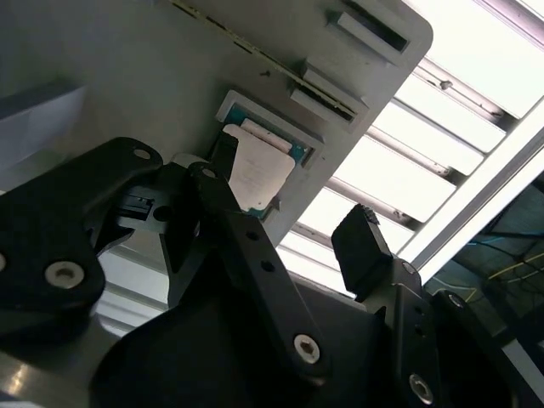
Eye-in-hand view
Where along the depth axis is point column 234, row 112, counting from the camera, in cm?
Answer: 17.0 centimeters
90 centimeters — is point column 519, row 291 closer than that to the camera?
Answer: no
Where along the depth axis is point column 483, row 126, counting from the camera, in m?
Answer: 0.189 meters
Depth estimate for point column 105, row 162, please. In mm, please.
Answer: 95 millimeters
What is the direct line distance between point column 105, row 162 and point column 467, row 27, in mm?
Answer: 177 millimeters
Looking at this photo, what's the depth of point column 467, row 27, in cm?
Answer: 16.5 centimeters
